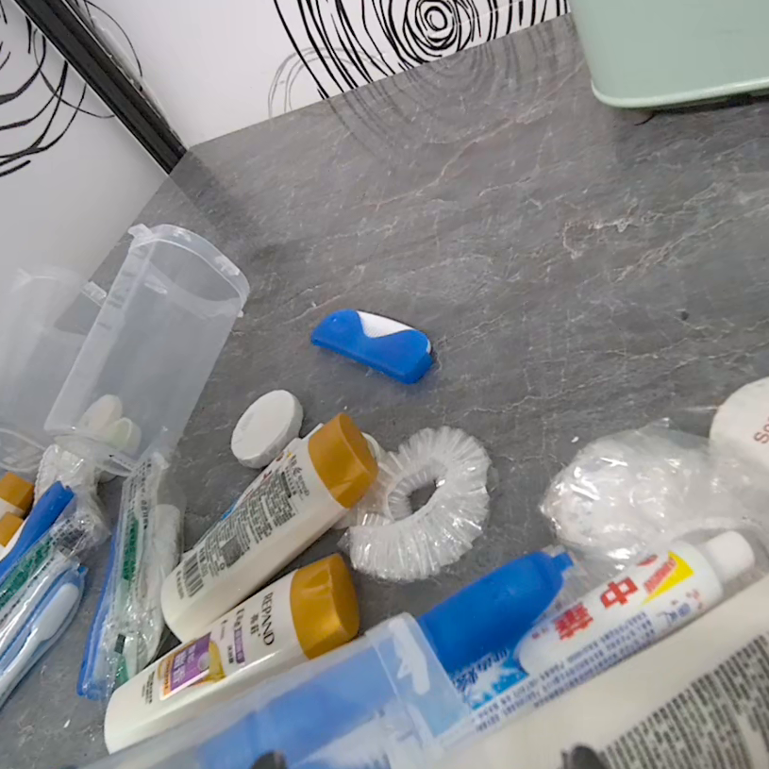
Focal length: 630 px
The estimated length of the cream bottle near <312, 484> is 12.2cm.
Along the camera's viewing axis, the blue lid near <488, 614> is 19.0cm out.
